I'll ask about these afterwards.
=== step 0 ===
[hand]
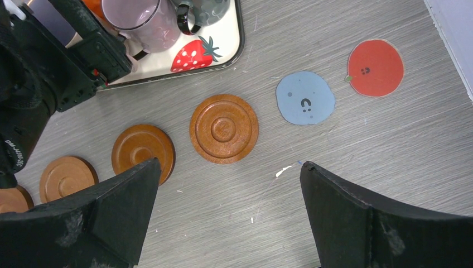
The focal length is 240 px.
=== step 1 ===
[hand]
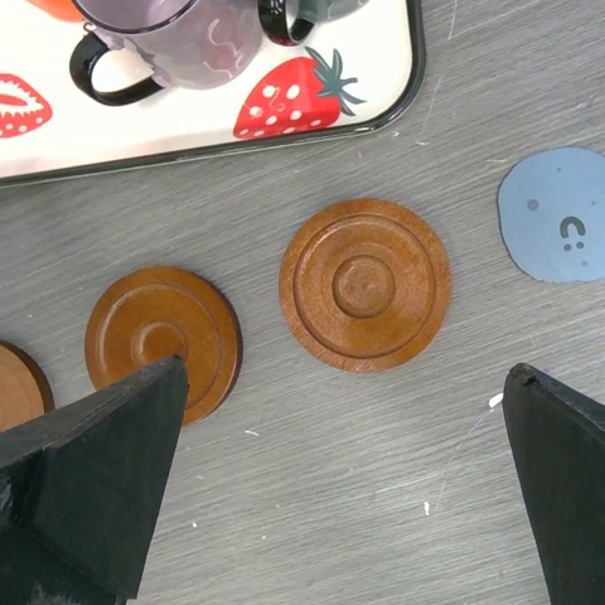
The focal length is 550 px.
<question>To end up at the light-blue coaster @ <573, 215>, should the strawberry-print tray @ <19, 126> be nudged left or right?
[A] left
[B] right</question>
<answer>B</answer>
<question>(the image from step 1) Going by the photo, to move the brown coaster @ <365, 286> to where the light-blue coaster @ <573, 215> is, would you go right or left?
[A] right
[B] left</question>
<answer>A</answer>
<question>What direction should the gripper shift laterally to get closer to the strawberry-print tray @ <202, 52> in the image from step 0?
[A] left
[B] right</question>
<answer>A</answer>
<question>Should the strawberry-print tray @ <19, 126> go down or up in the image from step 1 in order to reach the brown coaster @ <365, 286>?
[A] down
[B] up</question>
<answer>A</answer>
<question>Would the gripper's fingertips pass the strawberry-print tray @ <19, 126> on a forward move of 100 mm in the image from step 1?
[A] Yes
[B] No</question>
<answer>B</answer>
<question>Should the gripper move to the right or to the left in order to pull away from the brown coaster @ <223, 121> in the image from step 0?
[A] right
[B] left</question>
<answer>A</answer>
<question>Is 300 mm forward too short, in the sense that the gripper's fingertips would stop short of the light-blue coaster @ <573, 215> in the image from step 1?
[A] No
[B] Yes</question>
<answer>A</answer>
